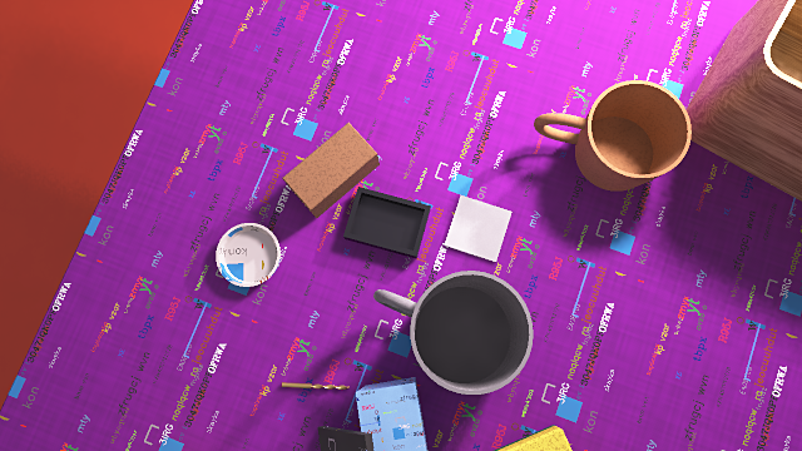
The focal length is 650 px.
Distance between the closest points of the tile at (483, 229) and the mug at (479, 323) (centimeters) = 2.6
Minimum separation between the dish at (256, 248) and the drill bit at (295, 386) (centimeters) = 8.9
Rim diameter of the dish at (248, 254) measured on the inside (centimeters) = 5.3
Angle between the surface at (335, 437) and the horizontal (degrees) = 67
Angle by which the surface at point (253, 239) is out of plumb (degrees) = 90
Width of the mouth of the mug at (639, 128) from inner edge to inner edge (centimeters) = 8.0
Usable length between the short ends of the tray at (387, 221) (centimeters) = 6.0
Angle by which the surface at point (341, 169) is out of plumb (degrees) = 90
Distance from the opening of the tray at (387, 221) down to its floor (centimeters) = 1.1
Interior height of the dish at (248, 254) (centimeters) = 1.0
